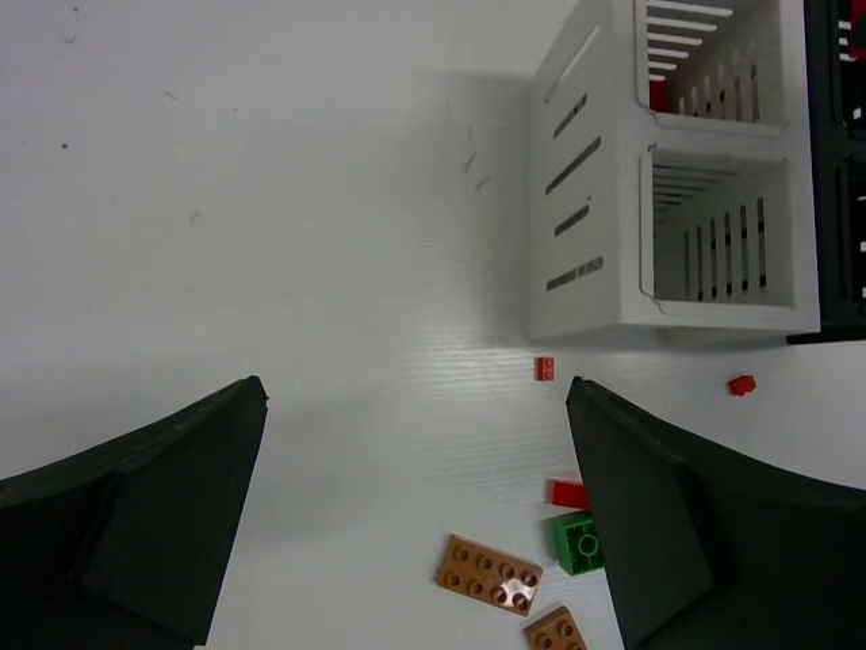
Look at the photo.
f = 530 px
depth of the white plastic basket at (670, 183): 0.296 m.
